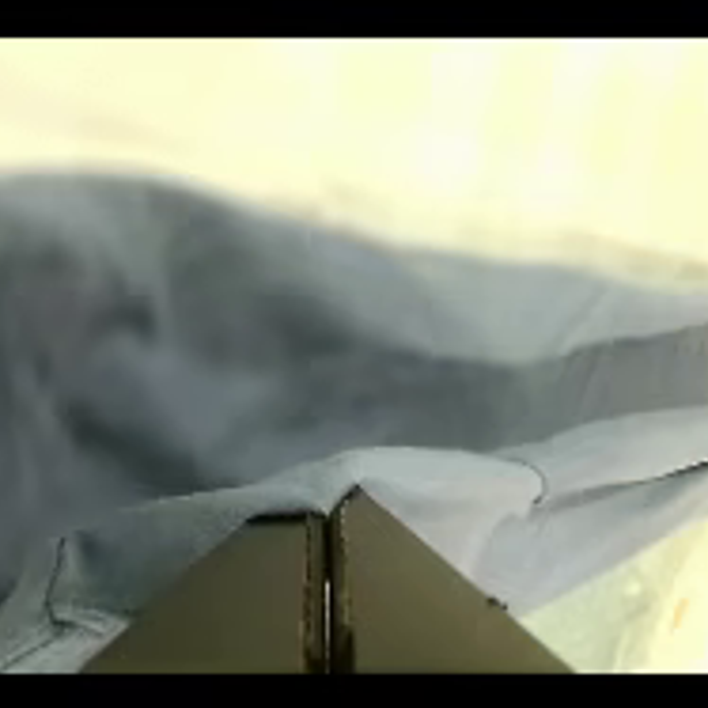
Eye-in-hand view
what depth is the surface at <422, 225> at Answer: approximately 29.0 cm
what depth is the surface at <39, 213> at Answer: approximately 18.9 cm
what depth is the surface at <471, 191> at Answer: approximately 30.6 cm
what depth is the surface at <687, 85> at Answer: approximately 40.9 cm
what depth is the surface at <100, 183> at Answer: approximately 19.8 cm
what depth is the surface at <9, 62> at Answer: approximately 17.6 cm
